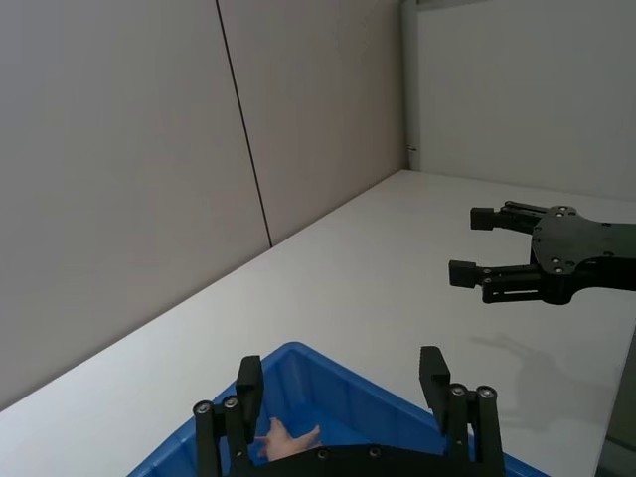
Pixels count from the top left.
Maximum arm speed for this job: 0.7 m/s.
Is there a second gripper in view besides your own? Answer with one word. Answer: Yes
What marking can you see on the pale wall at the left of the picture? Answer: A thin dark line runs down it, slanting slightly.
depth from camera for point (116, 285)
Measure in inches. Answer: 18.8
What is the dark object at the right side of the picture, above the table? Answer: It is another black robot gripper with two fingers.
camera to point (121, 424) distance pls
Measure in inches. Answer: 15.1
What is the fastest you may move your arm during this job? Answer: You may move your arm at up to 0.7 m/s.
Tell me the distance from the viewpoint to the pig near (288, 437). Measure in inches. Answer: 12.7
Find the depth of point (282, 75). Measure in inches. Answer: 23.6
